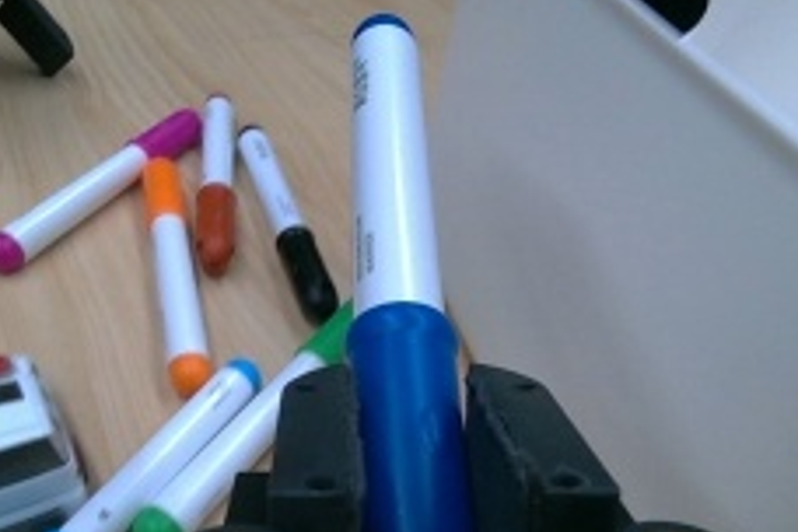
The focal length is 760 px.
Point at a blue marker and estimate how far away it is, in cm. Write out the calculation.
Pixel: (400, 341)
Endpoints: (350, 333), (448, 328)
Span in pixels = √((448 − 350)² + (333 − 328)²) = 98 px
Actual span ≈ 1.7 cm
Depth = focal length × actual span ÷ span in pixels = 760 × 1.7 ÷ 98 = 13.2 cm
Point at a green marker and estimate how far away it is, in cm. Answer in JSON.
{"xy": [190, 498], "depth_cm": 22.3}
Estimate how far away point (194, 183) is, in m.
0.353
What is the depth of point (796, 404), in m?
0.144
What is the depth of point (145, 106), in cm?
39.5
